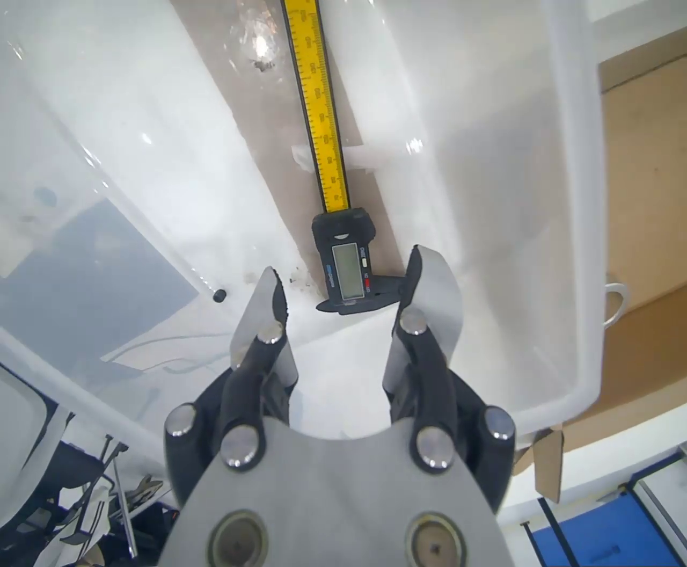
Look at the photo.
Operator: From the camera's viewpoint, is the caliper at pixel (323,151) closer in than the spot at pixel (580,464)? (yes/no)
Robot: Yes.
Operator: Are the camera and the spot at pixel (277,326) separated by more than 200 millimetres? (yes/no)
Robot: No.
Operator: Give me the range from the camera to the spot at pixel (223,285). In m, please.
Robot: 0.181 metres, roughly.
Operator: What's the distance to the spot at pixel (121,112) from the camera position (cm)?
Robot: I'd say 12.3 centimetres.
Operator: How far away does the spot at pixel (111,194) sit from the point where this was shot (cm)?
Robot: Looks like 14.5 centimetres.
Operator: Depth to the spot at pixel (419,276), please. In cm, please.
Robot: Roughly 10.0 centimetres.
